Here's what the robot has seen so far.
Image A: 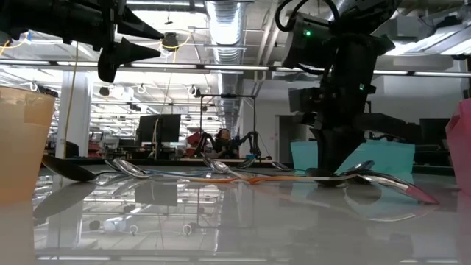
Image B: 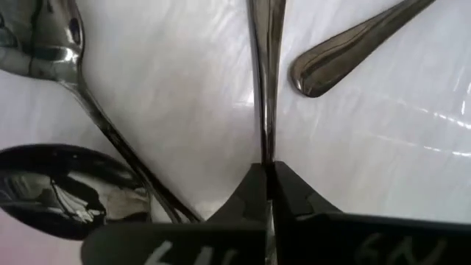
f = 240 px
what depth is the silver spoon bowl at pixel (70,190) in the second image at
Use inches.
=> 2.8 inches
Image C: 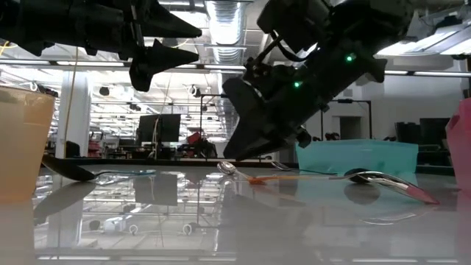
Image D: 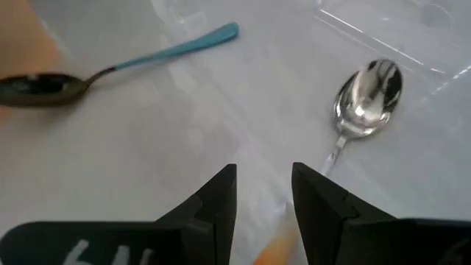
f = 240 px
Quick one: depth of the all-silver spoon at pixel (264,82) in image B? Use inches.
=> 3.3 inches
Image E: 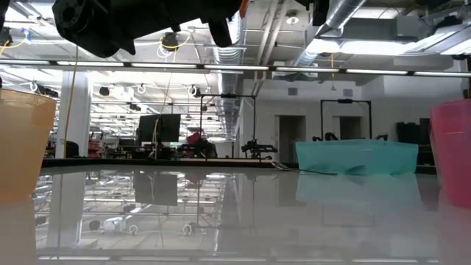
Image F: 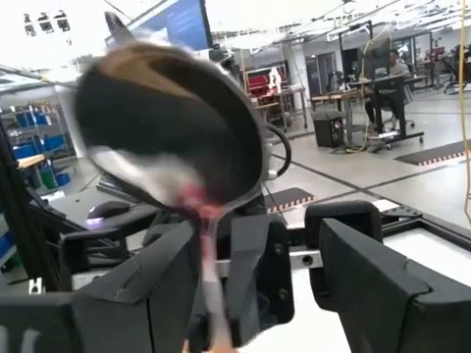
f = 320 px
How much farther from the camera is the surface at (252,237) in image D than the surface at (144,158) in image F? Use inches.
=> 1.5 inches
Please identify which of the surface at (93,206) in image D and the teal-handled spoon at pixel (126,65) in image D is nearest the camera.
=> the surface at (93,206) in image D
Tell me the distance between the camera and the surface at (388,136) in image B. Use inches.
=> 3.8 inches
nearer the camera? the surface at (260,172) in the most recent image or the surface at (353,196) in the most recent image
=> the surface at (260,172) in the most recent image
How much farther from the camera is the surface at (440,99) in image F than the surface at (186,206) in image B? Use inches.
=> 209.7 inches
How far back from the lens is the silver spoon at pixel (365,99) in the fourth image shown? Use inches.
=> 5.6 inches
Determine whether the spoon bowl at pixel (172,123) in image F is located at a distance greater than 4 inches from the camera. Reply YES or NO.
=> NO
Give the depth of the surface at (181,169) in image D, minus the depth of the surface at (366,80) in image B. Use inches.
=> 2.3 inches
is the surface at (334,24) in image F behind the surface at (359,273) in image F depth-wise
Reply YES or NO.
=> YES
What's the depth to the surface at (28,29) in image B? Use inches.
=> 2.6 inches
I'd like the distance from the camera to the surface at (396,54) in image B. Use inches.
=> 3.6 inches
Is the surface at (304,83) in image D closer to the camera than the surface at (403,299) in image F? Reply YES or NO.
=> NO
